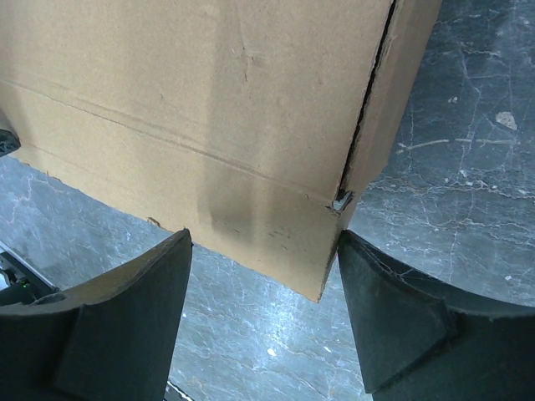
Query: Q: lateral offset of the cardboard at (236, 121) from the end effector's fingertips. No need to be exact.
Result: 1 cm to the left.
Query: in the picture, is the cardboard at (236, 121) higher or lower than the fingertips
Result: Higher.
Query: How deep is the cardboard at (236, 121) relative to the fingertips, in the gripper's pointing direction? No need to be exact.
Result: Around 2 cm.
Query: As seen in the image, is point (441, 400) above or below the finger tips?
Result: Below.
